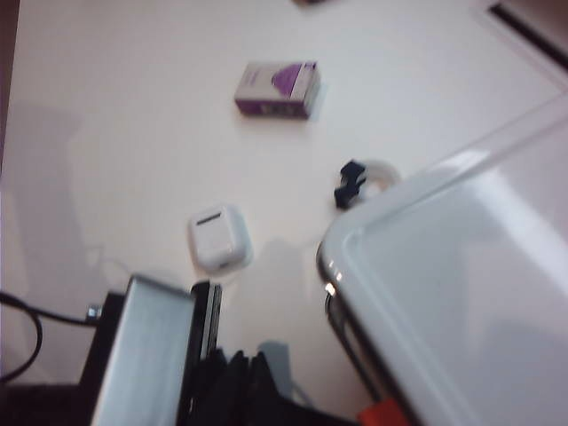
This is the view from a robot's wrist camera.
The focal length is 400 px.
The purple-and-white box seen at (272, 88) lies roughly 334 mm from the fingertips.
